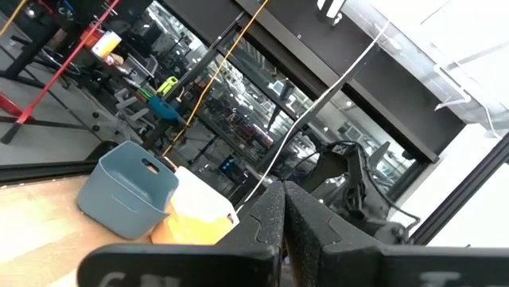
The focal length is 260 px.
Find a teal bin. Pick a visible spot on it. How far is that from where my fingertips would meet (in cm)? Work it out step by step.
Where the fingertips would meet: pixel (280, 191), depth: about 11.0 cm
Teal bin: pixel (115, 203), depth: about 40.2 cm
Forward = object depth - fingertip depth = 40.2 - 11.0 = 29.2 cm
Right of the fingertips: about -23.2 cm
Down from the fingertips: about 7.1 cm
Total distance = sqrt(forward^2 + right^2 + down^2) = sqrt(29.2^2 + (-23.2)^2 + 7.1^2) = 38.0 cm
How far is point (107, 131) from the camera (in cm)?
303.5
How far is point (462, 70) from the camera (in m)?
2.792
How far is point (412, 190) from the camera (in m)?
3.452
